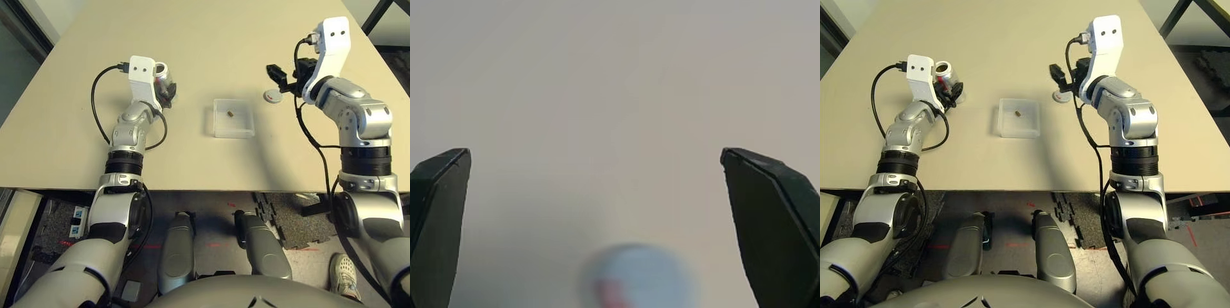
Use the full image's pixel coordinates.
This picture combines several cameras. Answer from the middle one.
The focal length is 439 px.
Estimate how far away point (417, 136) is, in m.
0.285
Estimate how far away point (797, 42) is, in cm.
31.1
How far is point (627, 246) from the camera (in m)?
0.224
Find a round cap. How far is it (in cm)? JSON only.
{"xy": [640, 284], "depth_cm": 21.1}
